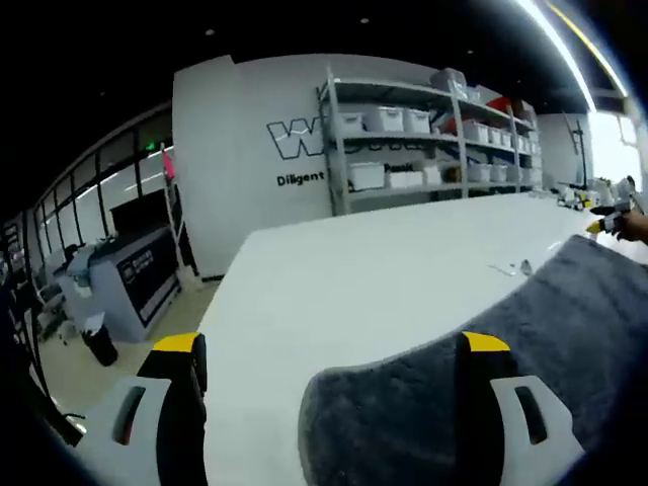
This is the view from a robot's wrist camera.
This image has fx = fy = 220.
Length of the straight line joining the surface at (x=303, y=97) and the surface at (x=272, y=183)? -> roughly 1.104 m
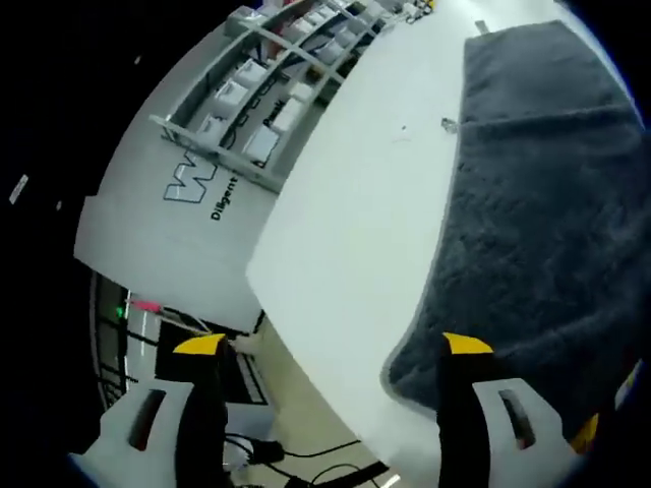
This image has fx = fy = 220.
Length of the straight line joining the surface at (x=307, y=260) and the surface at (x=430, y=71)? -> roughly 0.558 m
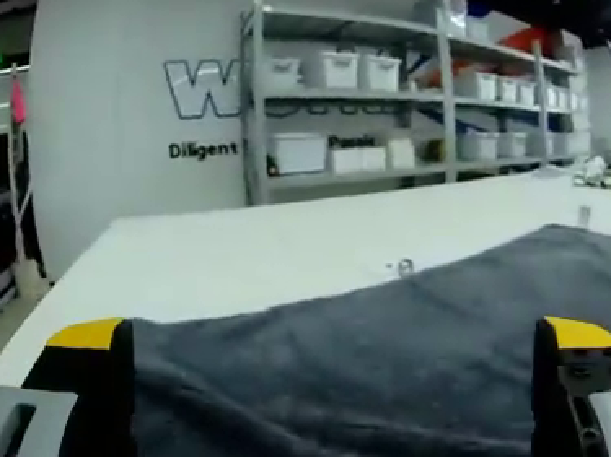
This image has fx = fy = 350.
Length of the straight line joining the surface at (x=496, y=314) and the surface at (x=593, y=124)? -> roughly 6.143 m
